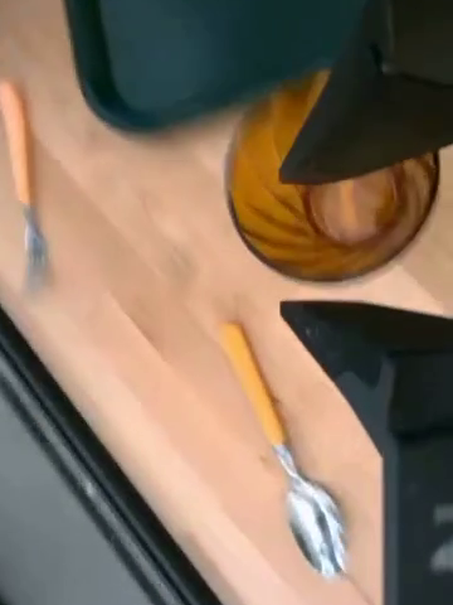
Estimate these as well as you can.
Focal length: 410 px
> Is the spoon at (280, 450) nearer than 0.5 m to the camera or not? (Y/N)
Y
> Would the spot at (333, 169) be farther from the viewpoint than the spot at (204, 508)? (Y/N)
N
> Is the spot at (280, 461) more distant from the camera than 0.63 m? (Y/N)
N
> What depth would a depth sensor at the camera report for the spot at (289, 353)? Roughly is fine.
The spot at (289, 353) sits about 0.32 m away.
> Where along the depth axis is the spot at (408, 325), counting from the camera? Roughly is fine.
That's 0.07 m.
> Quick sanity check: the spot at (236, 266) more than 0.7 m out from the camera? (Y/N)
N
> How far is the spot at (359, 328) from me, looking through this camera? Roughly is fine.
0.07 m from the camera.
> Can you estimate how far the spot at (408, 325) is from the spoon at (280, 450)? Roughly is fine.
Estimated: 0.28 m.
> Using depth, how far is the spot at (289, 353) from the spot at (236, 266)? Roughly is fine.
About 0.08 m, straight-line.
